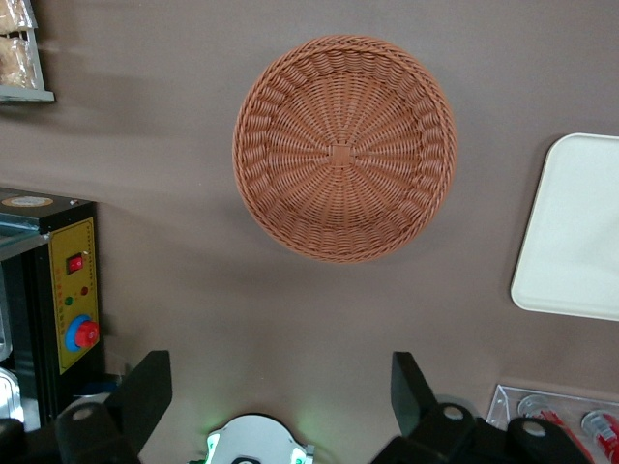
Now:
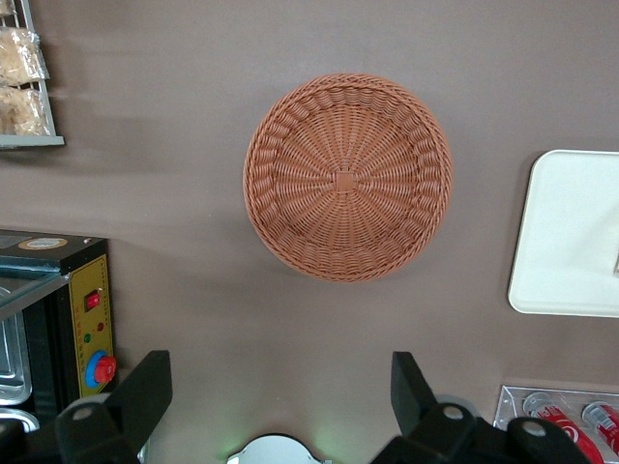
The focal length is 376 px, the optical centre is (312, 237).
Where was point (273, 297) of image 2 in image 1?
[261, 273]
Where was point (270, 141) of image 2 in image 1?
[263, 107]
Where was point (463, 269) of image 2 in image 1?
[464, 258]
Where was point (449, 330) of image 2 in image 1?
[444, 321]
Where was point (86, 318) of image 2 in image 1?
[68, 281]
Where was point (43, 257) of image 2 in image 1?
[22, 214]
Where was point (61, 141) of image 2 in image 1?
[51, 97]
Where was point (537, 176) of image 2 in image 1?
[552, 161]
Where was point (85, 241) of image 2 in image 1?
[71, 202]
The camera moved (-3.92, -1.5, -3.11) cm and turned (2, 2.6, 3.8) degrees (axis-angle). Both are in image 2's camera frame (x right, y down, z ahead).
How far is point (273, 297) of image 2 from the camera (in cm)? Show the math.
Match in image 1: (261, 273)
Lens distortion: small
With the camera's turn undone = (261, 273) rotated by (-2, -2.6, -3.8) degrees = (246, 291)
Parallax in x = 246 − 273 = -27 px
Pixels from centre = 246 − 312 = -66 px
Depth = (focal length × move right − pixels from centre × move ahead) / parallax = (376 × (-3.92) − (-66) × (-3.11)) / (-27) = (-1473.92 − 205.26) / (-27) = -1679.18 / (-27) = 62.2 cm
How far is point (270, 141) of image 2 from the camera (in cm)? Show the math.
Match in image 1: (263, 107)
Lens distortion: small
With the camera's turn undone = (263, 107) rotated by (-2, -2.6, -3.8) degrees = (238, 125)
Parallax in x = 238 − 270 = -32 px
Pixels from centre = 238 − 312 = -74 px
Depth = (focal length × move right − pixels from centre × move ahead) / parallax = (376 × (-3.92) − (-74) × (-3.11)) / (-32) = (-1473.92 − 230.14) / (-32) = -1704.06 / (-32) = 53.3 cm
